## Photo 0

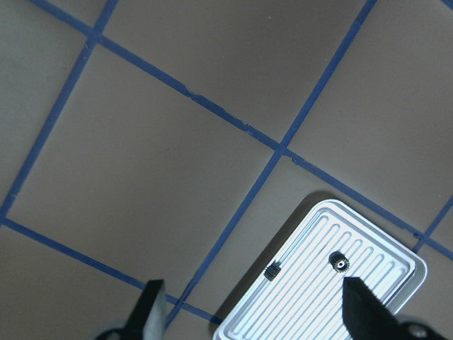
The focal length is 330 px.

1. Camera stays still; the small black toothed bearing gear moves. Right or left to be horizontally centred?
left
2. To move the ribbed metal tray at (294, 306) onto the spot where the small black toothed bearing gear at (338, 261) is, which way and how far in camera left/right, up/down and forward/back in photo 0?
right by 53 millimetres, up by 65 millimetres, back by 18 millimetres
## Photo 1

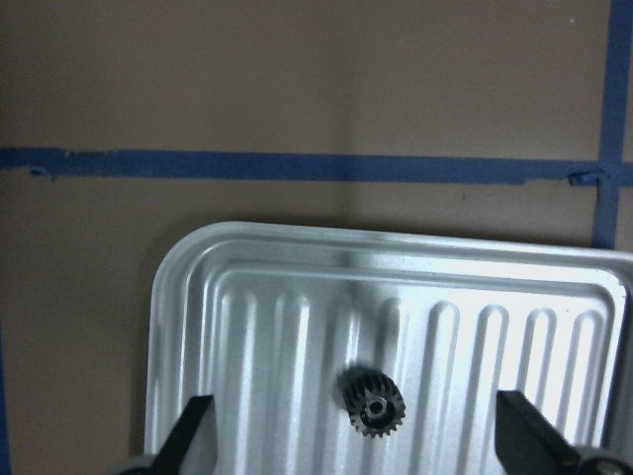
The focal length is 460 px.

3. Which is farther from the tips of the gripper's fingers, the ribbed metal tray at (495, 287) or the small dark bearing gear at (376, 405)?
the ribbed metal tray
